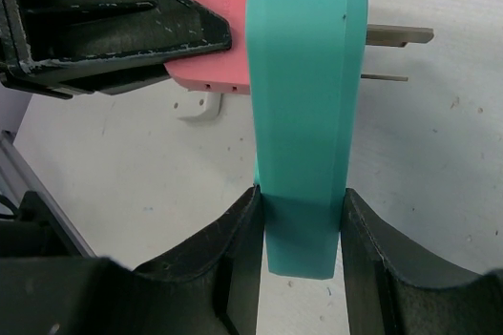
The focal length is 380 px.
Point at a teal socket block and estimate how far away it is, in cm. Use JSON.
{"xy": [305, 19], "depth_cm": 8.9}
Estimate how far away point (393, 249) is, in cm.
8.5
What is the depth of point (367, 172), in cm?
24.2
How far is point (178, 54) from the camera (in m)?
0.16
